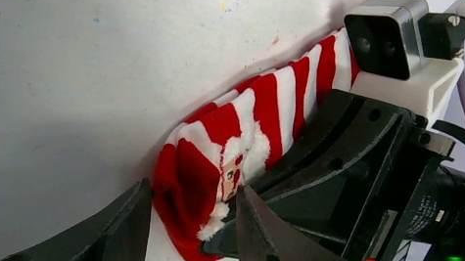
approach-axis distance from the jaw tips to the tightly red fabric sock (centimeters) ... 3.9
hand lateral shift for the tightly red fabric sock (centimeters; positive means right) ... 1.7
